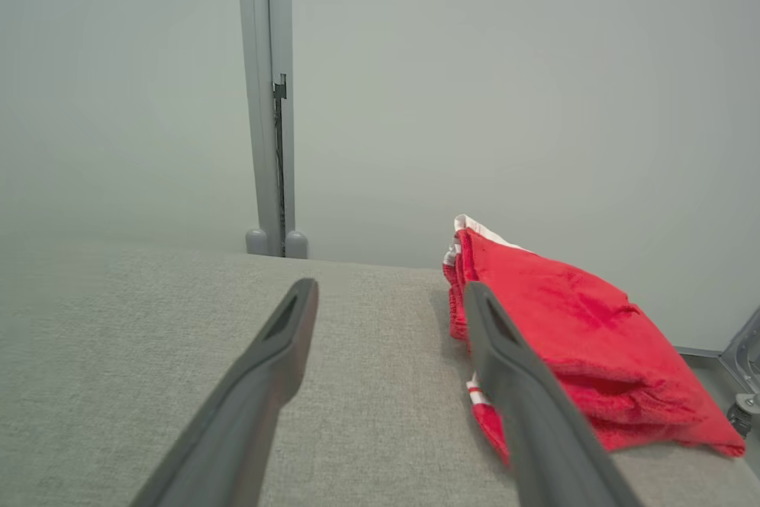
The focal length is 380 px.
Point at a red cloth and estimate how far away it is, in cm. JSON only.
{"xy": [626, 376], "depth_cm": 22.4}
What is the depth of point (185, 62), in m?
0.524
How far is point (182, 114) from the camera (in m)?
0.561
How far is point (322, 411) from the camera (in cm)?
23.7
